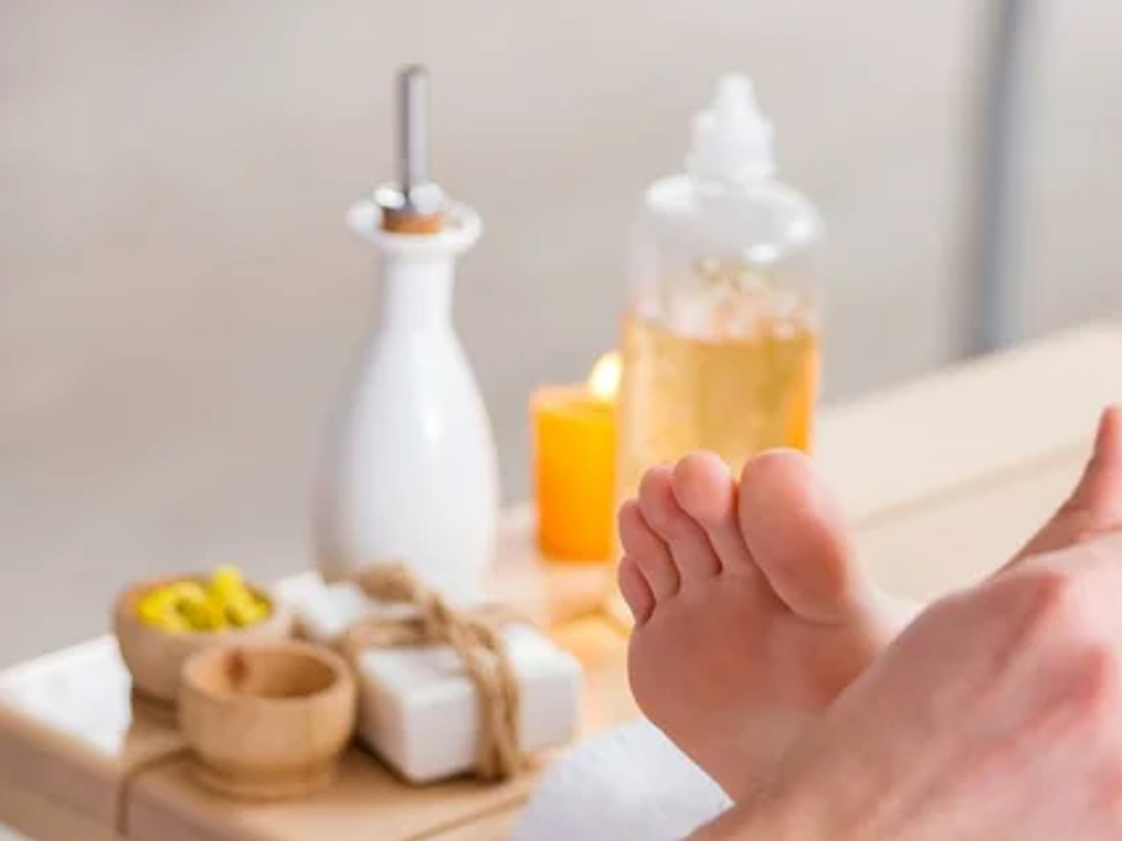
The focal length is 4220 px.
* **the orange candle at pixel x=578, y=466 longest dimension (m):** 0.09
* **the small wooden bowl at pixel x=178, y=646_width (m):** 0.07
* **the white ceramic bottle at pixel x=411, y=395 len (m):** 0.21
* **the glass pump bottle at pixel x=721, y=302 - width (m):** 0.08
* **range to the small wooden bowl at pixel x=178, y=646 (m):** 1.71
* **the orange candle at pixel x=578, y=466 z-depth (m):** 1.89
